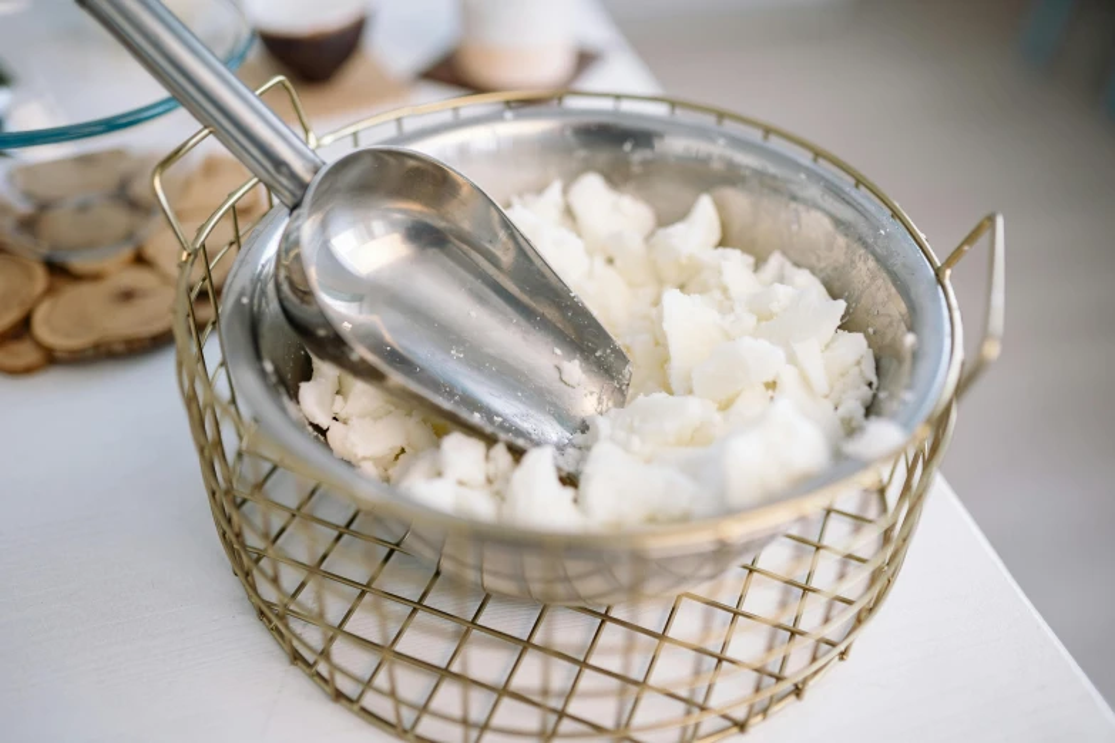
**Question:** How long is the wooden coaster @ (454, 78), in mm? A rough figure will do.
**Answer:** 101 millimetres

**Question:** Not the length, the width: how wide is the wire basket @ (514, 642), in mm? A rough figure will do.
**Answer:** 242 millimetres

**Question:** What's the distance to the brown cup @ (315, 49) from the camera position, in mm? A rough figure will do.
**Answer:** 754 millimetres

